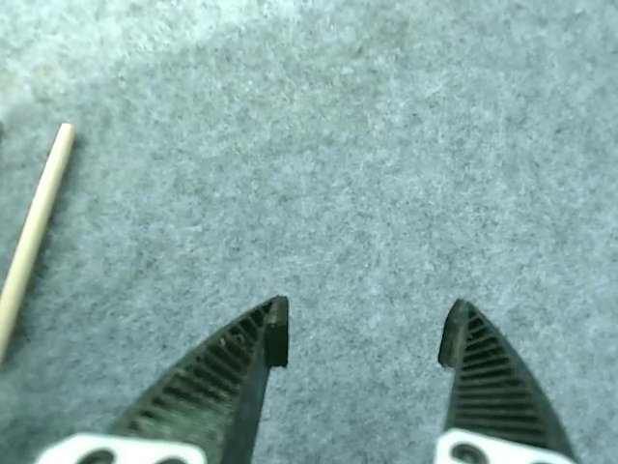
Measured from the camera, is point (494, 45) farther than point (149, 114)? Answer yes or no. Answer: yes
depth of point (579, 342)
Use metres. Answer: Roughly 0.158 m.
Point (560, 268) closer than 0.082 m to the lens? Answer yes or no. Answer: no
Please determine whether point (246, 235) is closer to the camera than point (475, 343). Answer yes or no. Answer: no
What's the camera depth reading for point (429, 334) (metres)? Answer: I'd say 0.150 m.
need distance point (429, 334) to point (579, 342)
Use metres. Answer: 0.057 m or so.
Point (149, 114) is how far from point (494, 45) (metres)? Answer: About 0.141 m, straight-line.
